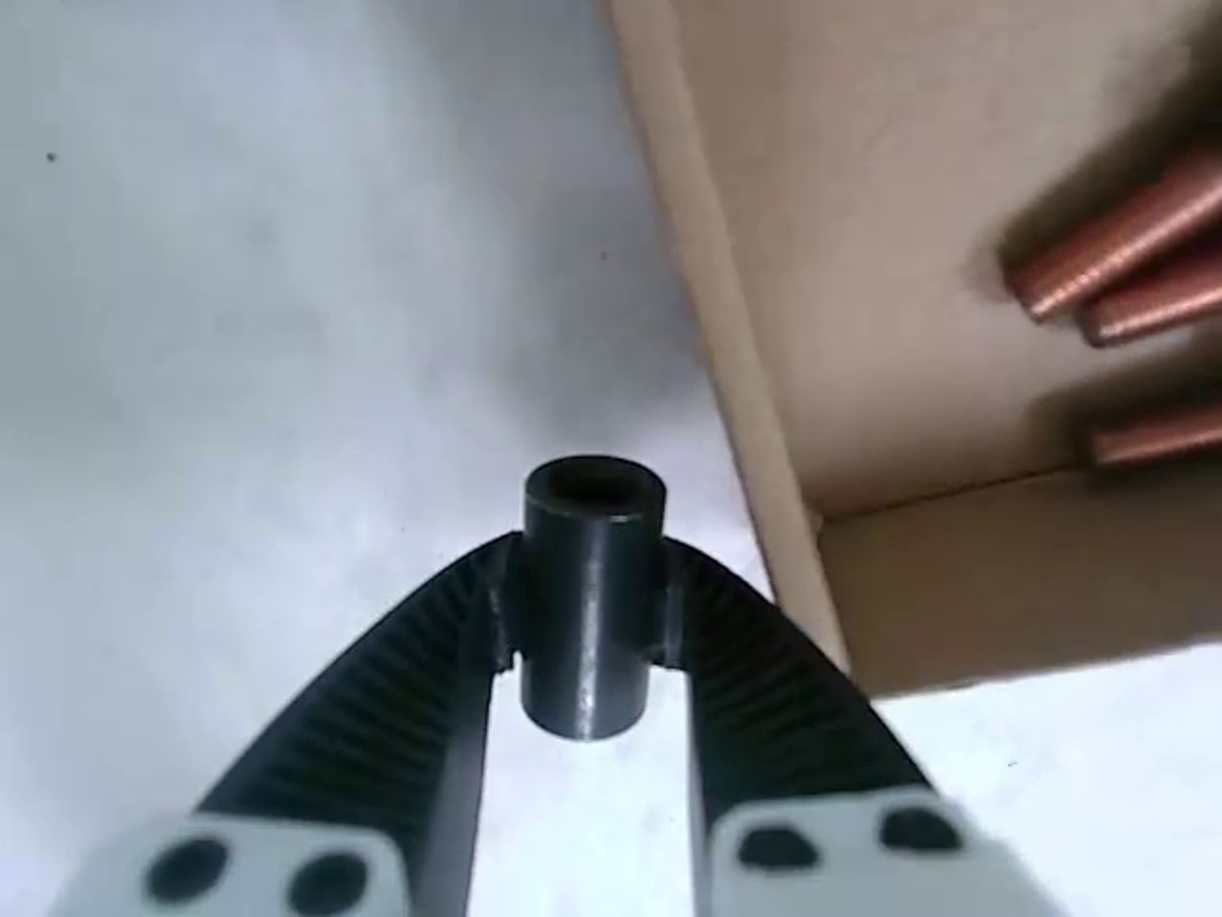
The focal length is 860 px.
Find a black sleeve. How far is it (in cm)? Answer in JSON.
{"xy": [590, 621], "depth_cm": 11.6}
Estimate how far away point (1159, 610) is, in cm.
11.3
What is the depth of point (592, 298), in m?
0.134
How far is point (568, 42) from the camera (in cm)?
11.9
